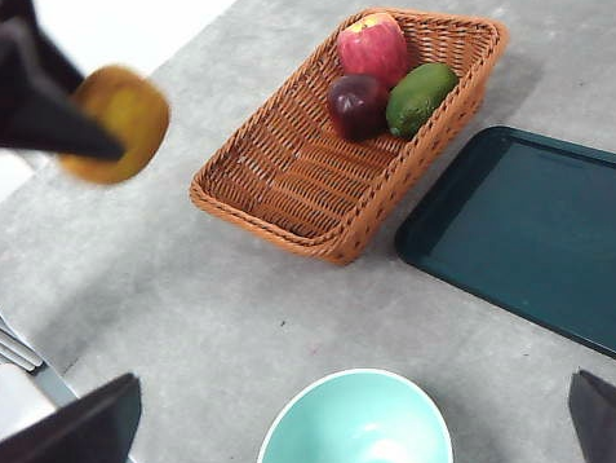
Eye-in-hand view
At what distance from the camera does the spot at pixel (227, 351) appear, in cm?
49.0
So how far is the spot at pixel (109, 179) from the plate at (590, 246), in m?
0.329
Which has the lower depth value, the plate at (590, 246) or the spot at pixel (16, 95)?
spot at pixel (16, 95)
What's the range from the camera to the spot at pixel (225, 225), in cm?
59.1
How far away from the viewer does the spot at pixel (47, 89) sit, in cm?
29.4
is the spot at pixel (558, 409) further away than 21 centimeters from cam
Yep.
